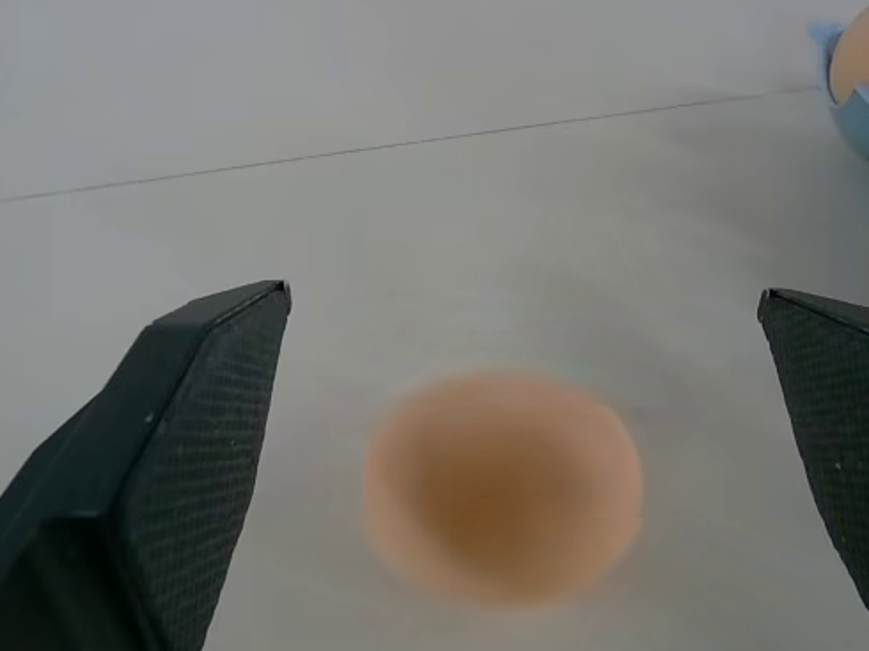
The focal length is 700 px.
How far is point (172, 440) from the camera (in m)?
0.064
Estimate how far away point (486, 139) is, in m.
0.240
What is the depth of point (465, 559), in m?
0.120
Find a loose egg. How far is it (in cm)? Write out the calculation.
Position in the image: (501, 488)
Endpoints: (366, 488), (642, 488)
Span in pixels = 642 - 366 = 276 px
True span ≈ 5.0 cm
Depth = focal length × true span / span in pixels = 700 × 5.0 / 276 = 12.7 cm
